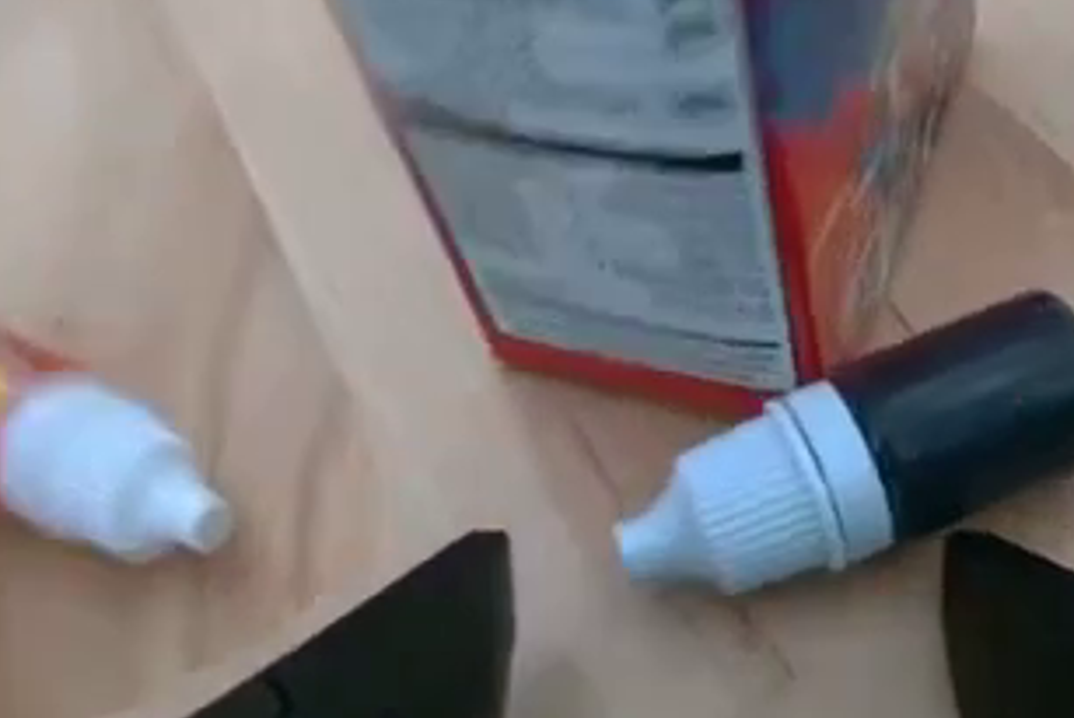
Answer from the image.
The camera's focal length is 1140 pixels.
3 centimeters of clearance, enough for the white cap at (x=767, y=509)?
[1] Yes
[2] No
[1]

Compute the real length of the white cap at (x=767, y=509).
[1] 4.0 centimeters
[2] 2.4 centimeters
[2]

